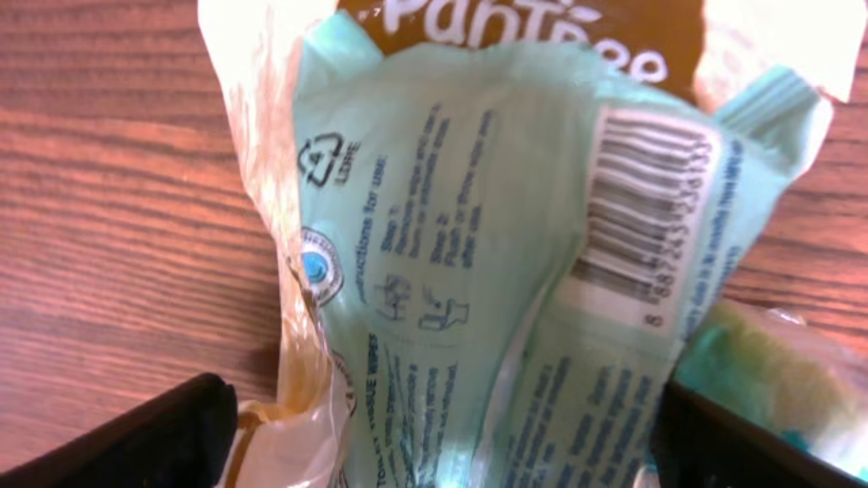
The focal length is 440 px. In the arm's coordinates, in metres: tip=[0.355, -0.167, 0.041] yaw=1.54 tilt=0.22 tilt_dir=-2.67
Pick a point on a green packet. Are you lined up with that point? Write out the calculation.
Green packet: at (537, 208)
Spot straight below the gripper: (431, 400)
Offset right in the image ~ 0.020 m
Offset up in the image ~ 0.042 m
Image right, in the arm's axes = (cos(yaw), sin(yaw)) = (cos(1.54), sin(1.54)) = (0.031, 1.000)
Image up, in the arm's axes = (-sin(yaw), cos(yaw)) = (-1.000, 0.031)
Move = offset right * image right + offset up * image up = 0.020 * (0.031, 1.000) + 0.042 * (-1.000, 0.031) = (-0.041, 0.021) m
Goal = tip + move = (0.355, -0.167) + (-0.041, 0.021) = (0.314, -0.146) m
Distance to move = sqrt((-0.041)**2 + 0.021**2) = 0.046 m
Lined up (within 0.02 m)? 0.046 >= 0.02, so no
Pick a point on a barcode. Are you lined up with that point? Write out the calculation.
Barcode: at (655, 151)
Spot straight below the gripper: (431, 400)
Offset right in the image ~ 0.042 m
Offset up in the image ~ 0.052 m
Image right, in the arm's axes = (cos(yaw), sin(yaw)) = (cos(1.54), sin(1.54)) = (0.031, 1.000)
Image up, in the arm's axes = (-sin(yaw), cos(yaw)) = (-1.000, 0.031)
Move = offset right * image right + offset up * image up = 0.042 * (0.031, 1.000) + 0.052 * (-1.000, 0.031) = (-0.051, 0.044) m
Goal = tip + move = (0.355, -0.167) + (-0.051, 0.044) = (0.304, -0.123) m
Distance to move = sqrt((-0.051)**2 + 0.044**2) = 0.067 m
Lined up (within 0.02 m)? 0.067 >= 0.02, so no
